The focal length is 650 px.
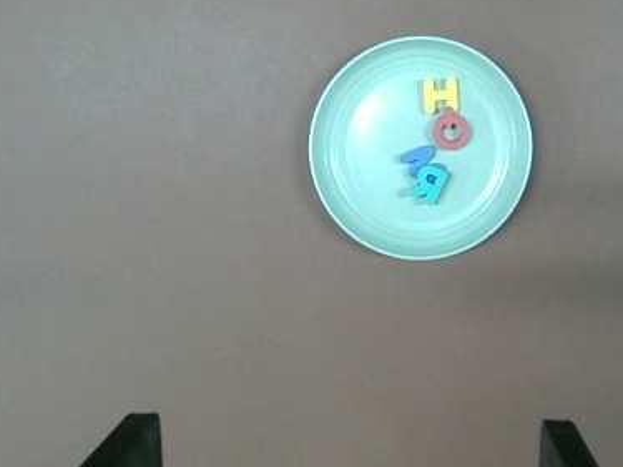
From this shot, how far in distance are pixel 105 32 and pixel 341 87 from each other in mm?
227

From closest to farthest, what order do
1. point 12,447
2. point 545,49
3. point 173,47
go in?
point 545,49 → point 173,47 → point 12,447

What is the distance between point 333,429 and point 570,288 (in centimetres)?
27.1

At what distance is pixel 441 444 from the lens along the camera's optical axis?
634mm

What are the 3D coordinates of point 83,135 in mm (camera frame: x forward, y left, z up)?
(635, 213, 93)

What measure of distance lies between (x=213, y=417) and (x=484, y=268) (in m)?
0.31

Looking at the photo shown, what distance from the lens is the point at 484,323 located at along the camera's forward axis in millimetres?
608

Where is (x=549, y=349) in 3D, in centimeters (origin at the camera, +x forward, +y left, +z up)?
(60.4, -23.0, -11.3)

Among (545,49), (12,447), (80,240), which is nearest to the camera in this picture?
(545,49)

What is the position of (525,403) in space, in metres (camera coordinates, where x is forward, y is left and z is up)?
(0.616, -0.210, -0.166)

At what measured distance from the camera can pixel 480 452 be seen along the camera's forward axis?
24.80 inches

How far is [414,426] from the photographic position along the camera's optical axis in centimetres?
63.5

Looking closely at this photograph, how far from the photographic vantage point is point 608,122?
1.838ft

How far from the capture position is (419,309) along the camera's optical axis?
0.61 metres

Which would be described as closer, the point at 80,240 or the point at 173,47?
the point at 173,47

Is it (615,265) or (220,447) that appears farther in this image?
(220,447)

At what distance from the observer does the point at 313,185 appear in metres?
0.61

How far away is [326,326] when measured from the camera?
631 mm

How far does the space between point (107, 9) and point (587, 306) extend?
0.53m

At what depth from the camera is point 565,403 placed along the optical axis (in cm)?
61.0

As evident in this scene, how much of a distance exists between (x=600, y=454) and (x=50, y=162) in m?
0.60

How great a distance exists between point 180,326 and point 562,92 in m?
0.43

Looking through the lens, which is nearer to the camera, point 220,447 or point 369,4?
point 369,4
